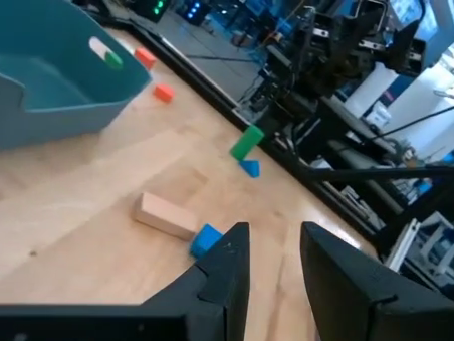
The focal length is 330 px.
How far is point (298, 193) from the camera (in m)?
0.658
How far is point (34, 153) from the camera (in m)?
0.278
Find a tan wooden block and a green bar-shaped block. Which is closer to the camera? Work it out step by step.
Tan wooden block: at (160, 214), depth ≈ 30.6 cm
Green bar-shaped block: at (249, 141), depth ≈ 56.2 cm
Compare the depths: 30.6 < 56.2
Answer: tan wooden block
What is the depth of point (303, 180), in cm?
71.9
